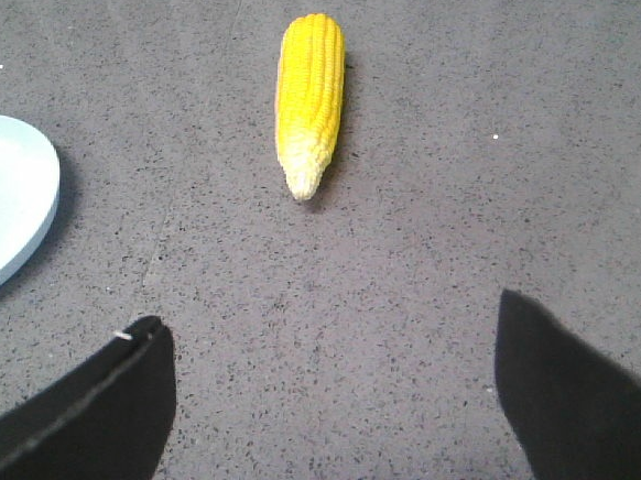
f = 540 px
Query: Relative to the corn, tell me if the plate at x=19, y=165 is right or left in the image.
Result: Left
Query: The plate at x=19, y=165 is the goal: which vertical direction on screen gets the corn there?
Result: Down
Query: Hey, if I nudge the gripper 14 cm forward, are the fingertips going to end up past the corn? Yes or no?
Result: No
